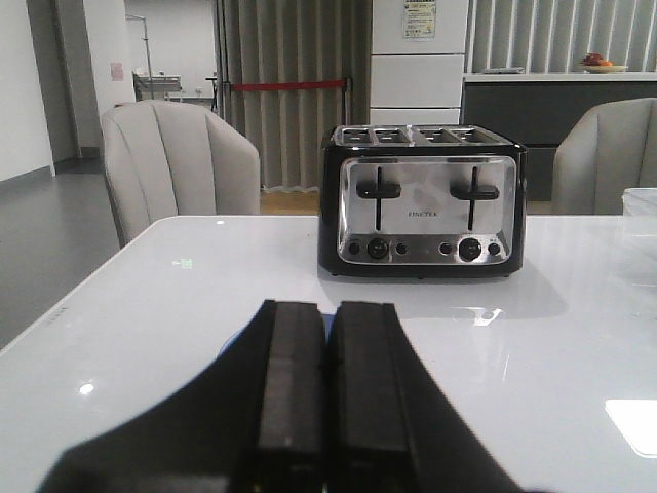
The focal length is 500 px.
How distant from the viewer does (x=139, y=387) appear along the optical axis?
1.457ft

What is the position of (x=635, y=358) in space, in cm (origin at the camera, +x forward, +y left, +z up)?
(47.6, -28.7, -12.7)

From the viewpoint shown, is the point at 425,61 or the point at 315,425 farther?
the point at 425,61

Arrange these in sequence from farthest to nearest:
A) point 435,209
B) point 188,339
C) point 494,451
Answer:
point 435,209 > point 188,339 > point 494,451

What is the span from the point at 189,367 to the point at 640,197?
0.676 m

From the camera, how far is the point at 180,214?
1616 millimetres

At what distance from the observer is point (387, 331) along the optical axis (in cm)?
10.3

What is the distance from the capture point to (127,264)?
0.718 meters

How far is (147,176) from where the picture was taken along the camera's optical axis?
1488 millimetres

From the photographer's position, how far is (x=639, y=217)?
2.548 ft

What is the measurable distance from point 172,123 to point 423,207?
1.130 metres

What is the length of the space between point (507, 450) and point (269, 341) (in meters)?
0.336

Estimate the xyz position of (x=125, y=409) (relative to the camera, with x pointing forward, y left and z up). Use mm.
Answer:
(416, 167, -152)

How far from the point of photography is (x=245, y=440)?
0.069 meters

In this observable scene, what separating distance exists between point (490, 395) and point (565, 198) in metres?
1.358

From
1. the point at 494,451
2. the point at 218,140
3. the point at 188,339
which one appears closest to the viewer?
the point at 494,451

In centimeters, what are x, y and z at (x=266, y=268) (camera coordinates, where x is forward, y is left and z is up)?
(69.6, 8.7, -6.2)

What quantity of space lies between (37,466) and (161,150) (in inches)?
49.84

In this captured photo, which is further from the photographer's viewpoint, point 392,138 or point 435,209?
point 392,138

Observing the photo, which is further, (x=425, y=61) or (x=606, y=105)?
(x=425, y=61)

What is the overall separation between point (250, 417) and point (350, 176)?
0.544 m

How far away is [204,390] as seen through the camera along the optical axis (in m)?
0.080

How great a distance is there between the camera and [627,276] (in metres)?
0.655
